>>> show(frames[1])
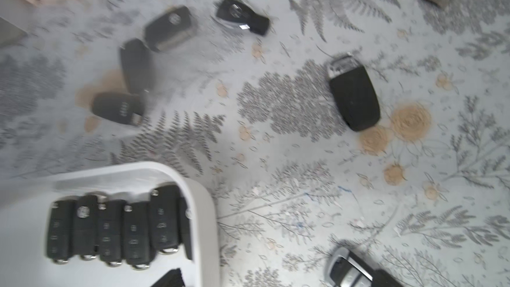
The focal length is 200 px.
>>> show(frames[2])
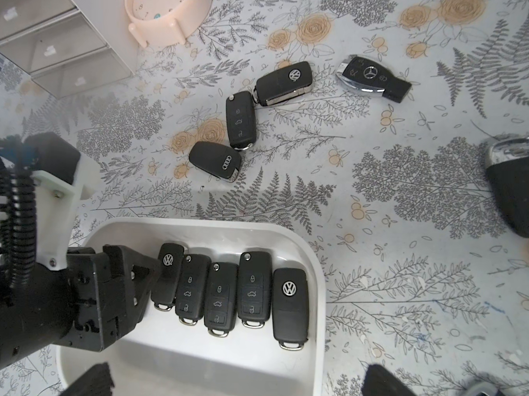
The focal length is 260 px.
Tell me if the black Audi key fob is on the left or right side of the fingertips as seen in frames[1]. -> right
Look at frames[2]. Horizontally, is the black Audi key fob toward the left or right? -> right
